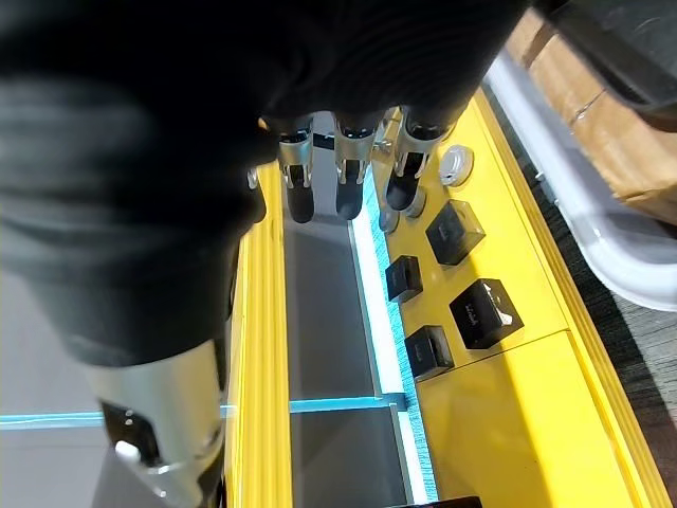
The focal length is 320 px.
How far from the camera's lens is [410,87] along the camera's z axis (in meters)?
0.07

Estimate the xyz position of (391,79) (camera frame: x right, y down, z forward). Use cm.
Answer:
(1.2, -3.8, 6.4)

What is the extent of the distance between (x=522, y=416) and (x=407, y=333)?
33.6 cm

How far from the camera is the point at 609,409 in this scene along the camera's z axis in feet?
1.38

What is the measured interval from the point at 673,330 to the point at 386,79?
26.56 inches

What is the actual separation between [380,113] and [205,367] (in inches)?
3.18

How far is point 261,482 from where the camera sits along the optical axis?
0.33 metres

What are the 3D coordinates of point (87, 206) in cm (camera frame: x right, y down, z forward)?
(-3.7, -0.9, 4.8)

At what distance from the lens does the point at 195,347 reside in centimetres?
7.2

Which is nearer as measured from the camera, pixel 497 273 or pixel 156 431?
pixel 156 431

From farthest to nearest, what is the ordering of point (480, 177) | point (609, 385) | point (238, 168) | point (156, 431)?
point (480, 177), point (609, 385), point (156, 431), point (238, 168)

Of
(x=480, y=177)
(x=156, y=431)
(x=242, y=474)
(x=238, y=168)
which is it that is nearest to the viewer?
(x=238, y=168)

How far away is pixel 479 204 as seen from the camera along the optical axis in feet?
2.03

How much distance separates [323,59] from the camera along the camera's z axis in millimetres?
56

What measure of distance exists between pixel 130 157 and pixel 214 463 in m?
0.11

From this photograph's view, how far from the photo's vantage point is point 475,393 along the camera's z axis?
0.59m

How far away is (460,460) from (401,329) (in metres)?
0.31

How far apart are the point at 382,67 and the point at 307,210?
98 millimetres

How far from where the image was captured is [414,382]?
76.0 centimetres

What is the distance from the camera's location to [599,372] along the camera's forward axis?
440mm

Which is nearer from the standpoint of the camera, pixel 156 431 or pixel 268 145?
pixel 268 145

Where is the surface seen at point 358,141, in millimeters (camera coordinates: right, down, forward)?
(11, -48, 123)

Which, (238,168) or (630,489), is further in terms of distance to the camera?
(630,489)
